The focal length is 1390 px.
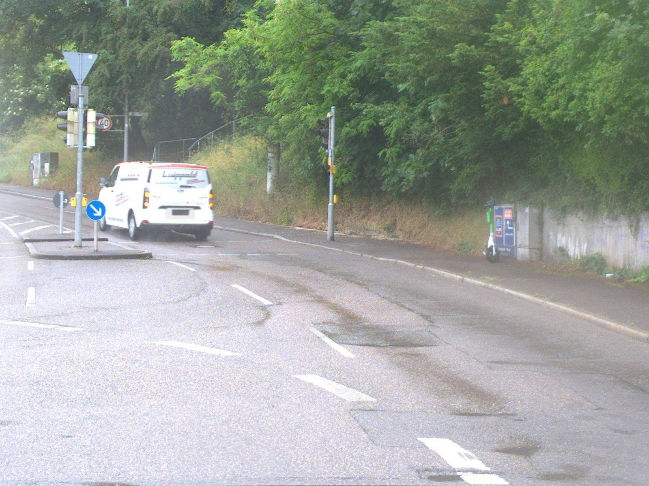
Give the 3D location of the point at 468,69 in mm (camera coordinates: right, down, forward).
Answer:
(2742, -3285, 26416)

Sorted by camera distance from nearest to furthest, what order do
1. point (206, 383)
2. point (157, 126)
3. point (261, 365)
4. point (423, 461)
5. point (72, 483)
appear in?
point (72, 483) → point (423, 461) → point (206, 383) → point (261, 365) → point (157, 126)

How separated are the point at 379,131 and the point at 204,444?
26536 millimetres

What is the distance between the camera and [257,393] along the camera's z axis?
11335 millimetres

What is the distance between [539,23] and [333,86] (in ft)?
40.0

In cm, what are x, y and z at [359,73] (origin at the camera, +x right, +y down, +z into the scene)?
(87, -426, 3501)

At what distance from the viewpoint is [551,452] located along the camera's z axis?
9091 mm

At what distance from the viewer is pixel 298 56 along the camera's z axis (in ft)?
121

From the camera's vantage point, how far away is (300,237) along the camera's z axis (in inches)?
1407

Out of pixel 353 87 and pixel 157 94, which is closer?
pixel 353 87

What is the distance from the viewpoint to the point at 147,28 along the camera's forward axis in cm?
5199

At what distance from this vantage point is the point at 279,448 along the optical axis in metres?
8.81

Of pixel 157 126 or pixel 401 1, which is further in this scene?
pixel 157 126

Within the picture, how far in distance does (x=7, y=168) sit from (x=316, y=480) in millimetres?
58280

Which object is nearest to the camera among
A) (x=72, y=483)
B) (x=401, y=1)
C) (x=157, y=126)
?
(x=72, y=483)

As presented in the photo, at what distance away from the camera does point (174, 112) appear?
55037 millimetres

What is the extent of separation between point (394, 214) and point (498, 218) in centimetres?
588

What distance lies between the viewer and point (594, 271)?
25063 millimetres

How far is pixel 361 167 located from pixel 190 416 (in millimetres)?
26775

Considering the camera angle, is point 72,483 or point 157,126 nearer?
point 72,483

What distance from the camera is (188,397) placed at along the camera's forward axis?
1097cm

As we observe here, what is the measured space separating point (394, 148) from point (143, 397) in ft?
82.0

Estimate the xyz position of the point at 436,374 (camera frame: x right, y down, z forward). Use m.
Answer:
(1.03, 1.20, 12.83)
